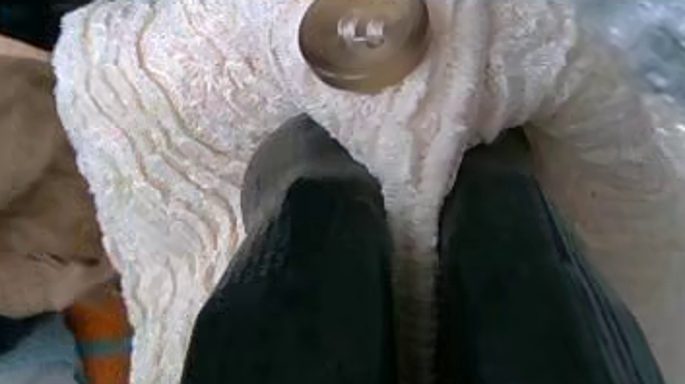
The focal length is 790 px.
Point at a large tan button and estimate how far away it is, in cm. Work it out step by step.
Pixel: (367, 28)
Opposite edges: (299, 33), (429, 33)
Apparent span = 429 - 299 = 130 px
True span ≈ 1.3 cm
Distance = focal length · true span / apparent span = 790 · 1.3 / 130 = 7.9 cm
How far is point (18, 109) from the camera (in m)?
0.458
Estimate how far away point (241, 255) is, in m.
0.065
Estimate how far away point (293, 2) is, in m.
0.091
